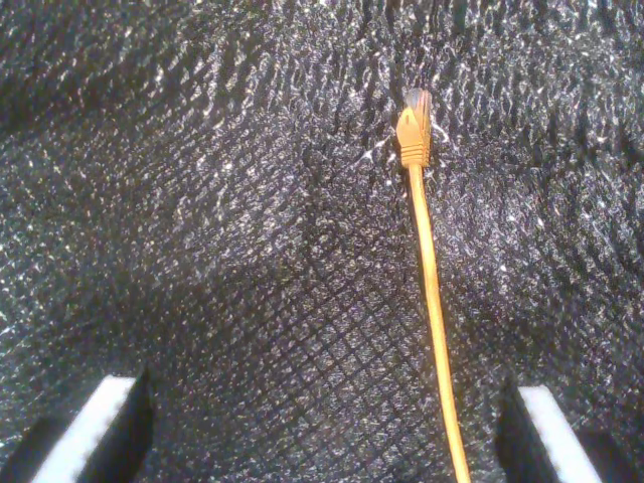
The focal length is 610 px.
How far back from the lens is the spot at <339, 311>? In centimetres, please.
About 29.1 cm
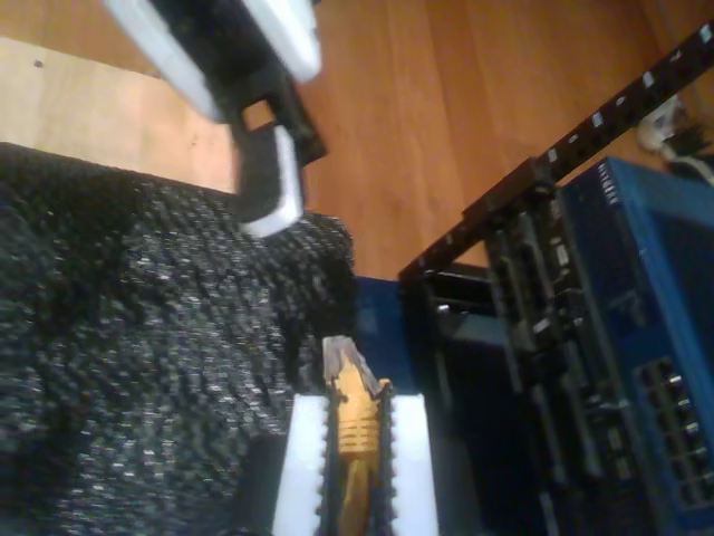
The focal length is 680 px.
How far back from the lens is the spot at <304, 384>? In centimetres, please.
About 51.5 cm
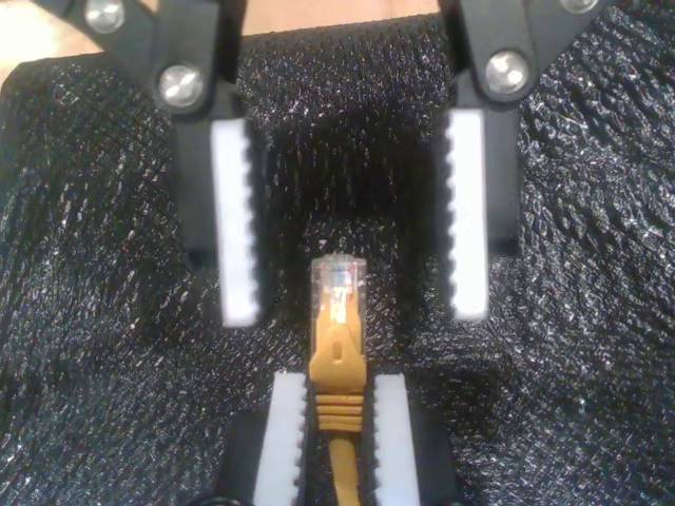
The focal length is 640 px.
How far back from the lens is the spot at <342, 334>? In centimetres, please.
About 13.4 cm
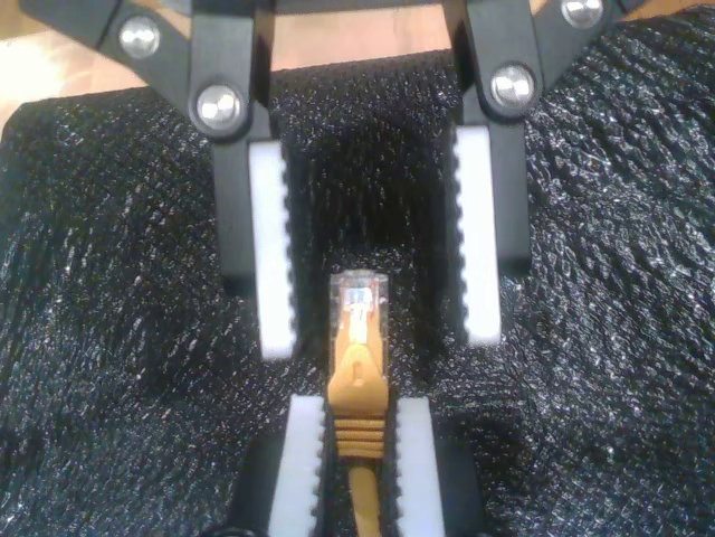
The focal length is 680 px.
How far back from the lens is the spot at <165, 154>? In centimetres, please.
About 42.5 cm
